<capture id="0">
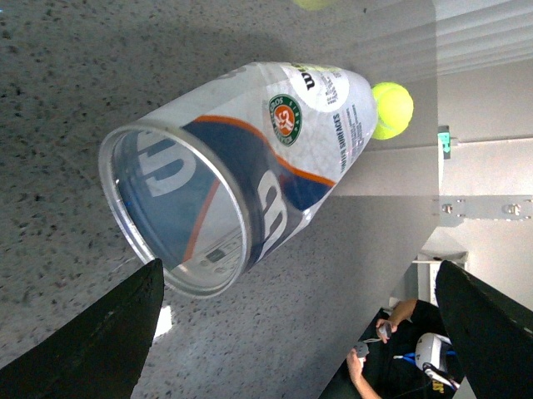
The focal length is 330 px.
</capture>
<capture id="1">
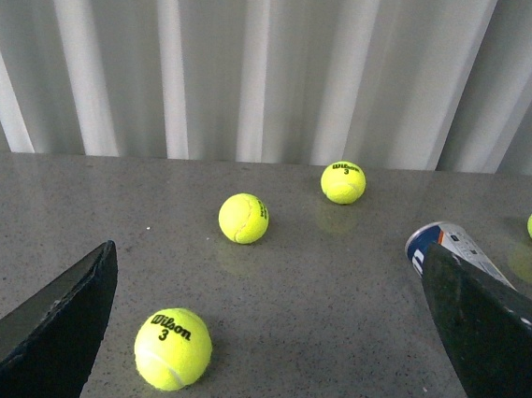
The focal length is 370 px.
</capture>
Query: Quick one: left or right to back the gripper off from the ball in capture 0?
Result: left
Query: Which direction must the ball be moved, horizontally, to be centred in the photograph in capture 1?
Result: right
